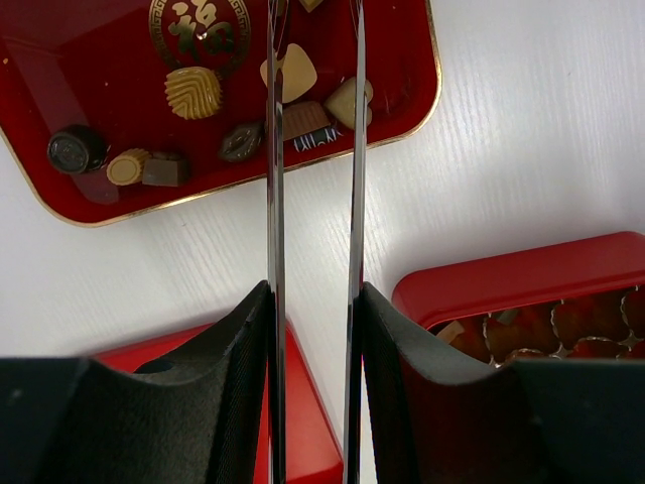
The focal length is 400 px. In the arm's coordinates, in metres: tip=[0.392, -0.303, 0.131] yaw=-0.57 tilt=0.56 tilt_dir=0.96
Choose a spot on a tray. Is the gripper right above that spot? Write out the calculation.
Tray: pixel (88, 63)
Where the gripper would land: (310, 218)
Error right in the picture ≈ -0.125 m
Error up in the picture ≈ 0.092 m
Picture right, in the arm's axes = (cos(yaw), sin(yaw)) = (cos(-0.57), sin(-0.57)) = (0.842, -0.540)
Picture up, in the arm's axes = (-sin(yaw), cos(yaw)) = (0.540, 0.842)
Move = error right × picture right + error up × picture up = -0.125 × (0.842, -0.540) + 0.092 × (0.540, 0.842) = (-0.056, 0.145) m
Target = tip + move = (0.392, -0.303) + (-0.056, 0.145) = (0.336, -0.158) m
Length of the move = √((-0.056)² + 0.145²) = 0.155 m
Lined up (within 0.02 m)? 0.155 ≥ 0.02, so no
